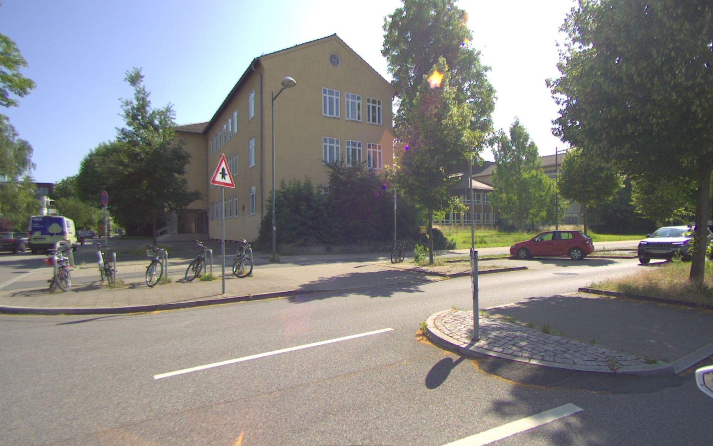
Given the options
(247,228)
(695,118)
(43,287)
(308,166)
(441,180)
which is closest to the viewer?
(695,118)

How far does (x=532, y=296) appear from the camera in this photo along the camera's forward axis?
7222 millimetres

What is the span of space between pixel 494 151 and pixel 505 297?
4353 cm

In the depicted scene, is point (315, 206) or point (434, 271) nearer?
point (434, 271)

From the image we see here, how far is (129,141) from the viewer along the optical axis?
70.6ft

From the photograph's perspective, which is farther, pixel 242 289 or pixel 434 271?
pixel 434 271

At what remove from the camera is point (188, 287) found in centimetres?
885

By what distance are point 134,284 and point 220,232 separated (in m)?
29.2

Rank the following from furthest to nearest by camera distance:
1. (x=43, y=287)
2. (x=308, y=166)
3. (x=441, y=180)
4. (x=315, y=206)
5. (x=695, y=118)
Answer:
(x=308, y=166), (x=315, y=206), (x=441, y=180), (x=43, y=287), (x=695, y=118)

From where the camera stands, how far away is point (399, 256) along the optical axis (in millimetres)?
16255

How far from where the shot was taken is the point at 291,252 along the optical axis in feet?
62.2

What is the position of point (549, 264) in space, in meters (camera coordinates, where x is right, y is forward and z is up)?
(7.25, 13.94, -1.41)

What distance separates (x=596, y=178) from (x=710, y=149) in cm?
1247

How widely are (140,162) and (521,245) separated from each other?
21.4 metres

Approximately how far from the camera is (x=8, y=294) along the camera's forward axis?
8190 millimetres

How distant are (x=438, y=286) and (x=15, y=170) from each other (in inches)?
2071

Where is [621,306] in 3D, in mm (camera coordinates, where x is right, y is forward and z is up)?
(4478, 6247, -1329)

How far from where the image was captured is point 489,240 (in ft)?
94.1

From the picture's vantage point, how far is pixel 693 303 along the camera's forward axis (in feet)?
21.1

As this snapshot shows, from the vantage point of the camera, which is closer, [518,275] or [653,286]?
[653,286]

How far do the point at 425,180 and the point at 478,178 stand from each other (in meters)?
70.1

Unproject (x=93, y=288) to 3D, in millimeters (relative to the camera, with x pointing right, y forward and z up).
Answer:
(-6576, 9063, -1504)

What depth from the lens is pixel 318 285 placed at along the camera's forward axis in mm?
9404
